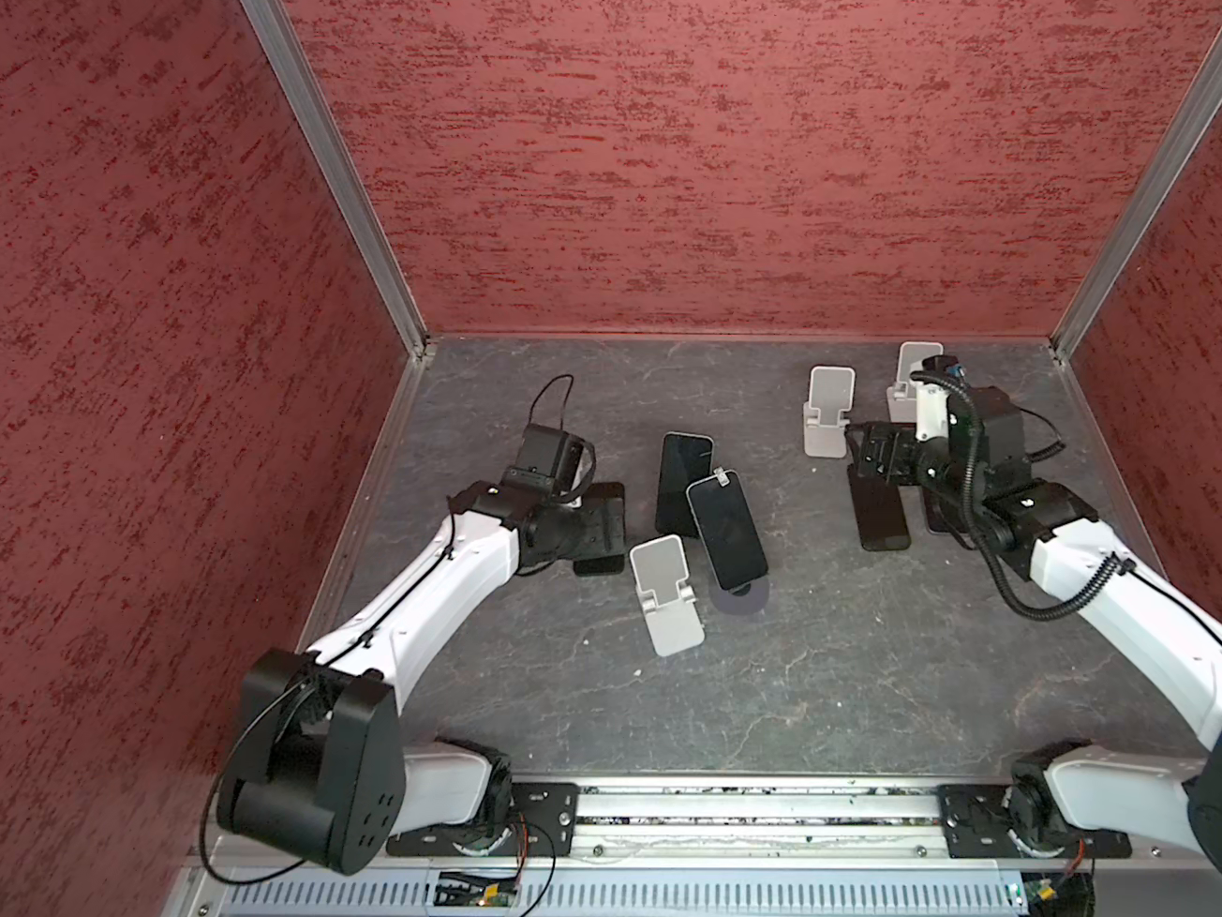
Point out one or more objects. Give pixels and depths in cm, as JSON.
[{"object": "middle black phone with tag", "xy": [879, 510], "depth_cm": 101.4}]
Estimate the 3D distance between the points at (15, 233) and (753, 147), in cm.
79.0
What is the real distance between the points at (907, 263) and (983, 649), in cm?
60.8
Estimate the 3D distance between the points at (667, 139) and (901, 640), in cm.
75.6
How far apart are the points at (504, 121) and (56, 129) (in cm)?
48.2
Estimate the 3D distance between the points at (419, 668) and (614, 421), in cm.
65.8
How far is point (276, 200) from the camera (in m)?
0.87
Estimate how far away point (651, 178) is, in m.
1.01
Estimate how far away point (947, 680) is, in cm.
86.4
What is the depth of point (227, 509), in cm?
78.2
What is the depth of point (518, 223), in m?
1.07
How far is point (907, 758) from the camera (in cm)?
80.3
